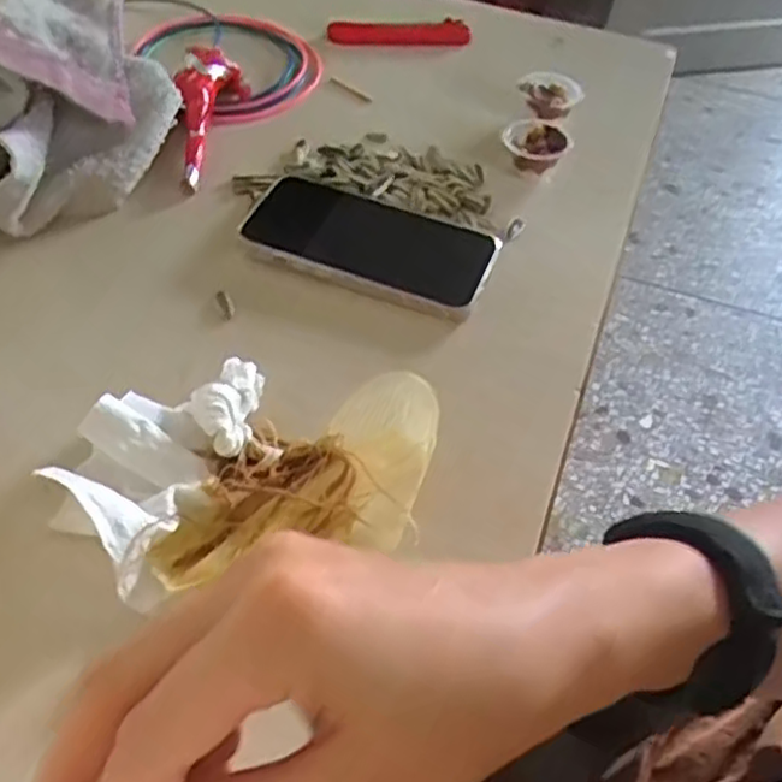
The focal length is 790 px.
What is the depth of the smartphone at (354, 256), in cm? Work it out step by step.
Edge pixels: (251, 210), (487, 281)
Actual span across the line of sight ≈ 14.5 cm
Apparent span = √((487 − 251)² + (281 − 210)²) = 246 px
Depth = focal length × actual span ÷ apparent span = 790 × 14.5 ÷ 246 = 46.6 cm
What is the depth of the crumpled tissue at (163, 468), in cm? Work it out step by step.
Edge pixels: (251, 361), (121, 600)
Actual span across the line of sight ≈ 12.3 cm
Apparent span = √((251 − 121)² + (600 − 361)²) = 272 px
Depth = focal length × actual span ÷ apparent span = 790 × 12.3 ÷ 272 = 35.7 cm
